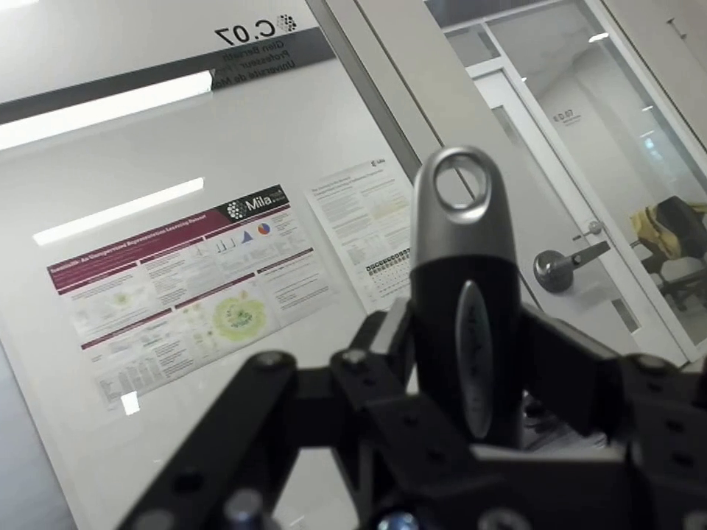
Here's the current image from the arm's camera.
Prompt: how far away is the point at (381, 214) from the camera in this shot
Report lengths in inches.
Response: 73.4

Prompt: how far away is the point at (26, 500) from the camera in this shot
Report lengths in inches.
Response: 52.3

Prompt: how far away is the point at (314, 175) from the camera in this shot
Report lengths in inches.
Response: 72.5

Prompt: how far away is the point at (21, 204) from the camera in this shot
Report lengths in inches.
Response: 61.8

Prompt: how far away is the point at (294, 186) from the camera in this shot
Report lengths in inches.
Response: 71.4

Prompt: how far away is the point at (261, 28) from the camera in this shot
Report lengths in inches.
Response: 72.5

